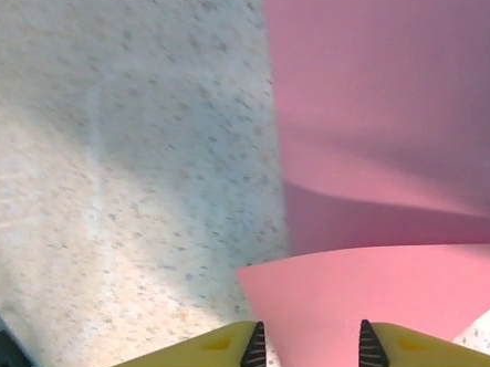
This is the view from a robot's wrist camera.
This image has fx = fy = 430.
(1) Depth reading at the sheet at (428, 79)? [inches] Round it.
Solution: About 5 in.
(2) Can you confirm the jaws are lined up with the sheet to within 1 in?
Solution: No.
